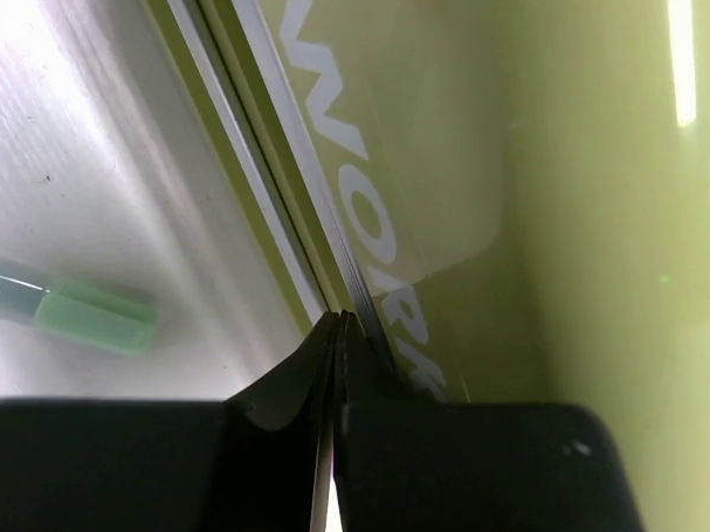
Check whether the distance from the camera to pixel (638, 174) exceeds 3 centimeters. (Y/N) Answer: Y
Tell me whether pixel (301, 352) is closer to the camera than pixel (6, 215). (Y/N) Answer: Y
Next, the distance between pixel (156, 343) and pixel (30, 505). Measure in centimetres. Answer: The distance from pixel (156, 343) to pixel (30, 505) is 20.6 centimeters.
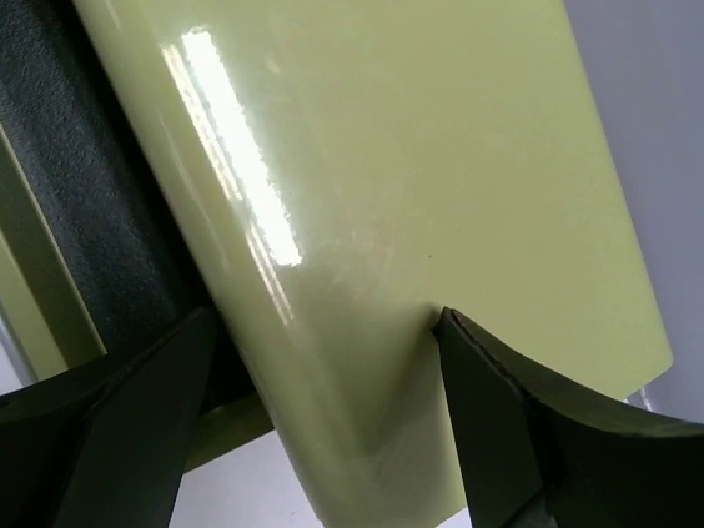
Check whether the distance from the camera to pixel (700, 227) exceeds 55 centimeters. (Y/N) Answer: N
Tell me whether pixel (576, 207) is closer to the camera than pixel (90, 29). (Y/N) Answer: N
Next, the distance between pixel (576, 207) and pixel (90, 29). Measure in centimetres. Answer: The distance from pixel (576, 207) to pixel (90, 29) is 15.6 centimeters.
